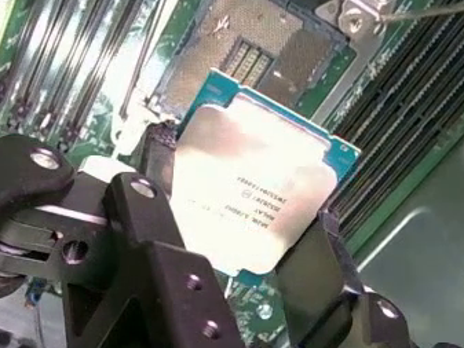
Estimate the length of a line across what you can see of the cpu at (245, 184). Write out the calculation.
Real span ≈ 4.2 cm
Edge pixels: (177, 145), (310, 221)
Span in the image = sqrt((310 - 177)^2 + (221 - 145)^2) = 153 px
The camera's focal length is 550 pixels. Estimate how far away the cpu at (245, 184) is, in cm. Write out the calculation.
Depth = focal length * real span / span in the image = 550 * 4.2 / 153 = 15.1 cm
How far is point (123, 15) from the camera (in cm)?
19.0
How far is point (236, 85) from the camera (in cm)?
13.7
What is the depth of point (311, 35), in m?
0.193
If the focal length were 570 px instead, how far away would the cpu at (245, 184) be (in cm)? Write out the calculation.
Depth = focal length * real span / span in the image = 570 * 4.2 / 153 = 15.6 cm
